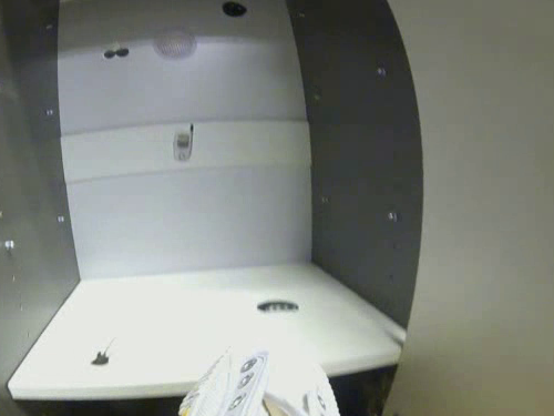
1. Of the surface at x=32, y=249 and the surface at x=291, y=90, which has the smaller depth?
the surface at x=32, y=249
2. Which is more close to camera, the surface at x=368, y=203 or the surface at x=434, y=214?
the surface at x=434, y=214
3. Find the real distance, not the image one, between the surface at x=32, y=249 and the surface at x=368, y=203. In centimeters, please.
35.3cm
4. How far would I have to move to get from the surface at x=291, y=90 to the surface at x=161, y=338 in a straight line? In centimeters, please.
43.0cm
